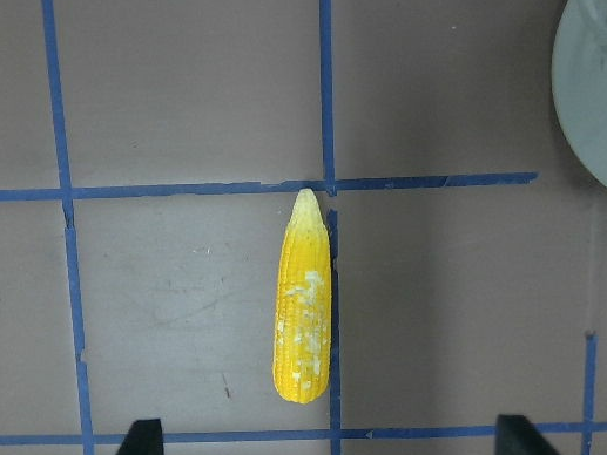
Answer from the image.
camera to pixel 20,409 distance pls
51.3 centimeters
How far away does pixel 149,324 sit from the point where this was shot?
50.4 centimeters
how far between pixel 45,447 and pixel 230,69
40.2 centimeters
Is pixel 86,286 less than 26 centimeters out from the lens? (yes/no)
no
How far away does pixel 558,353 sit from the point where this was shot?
51.6 centimeters
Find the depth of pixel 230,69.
47.5 centimeters
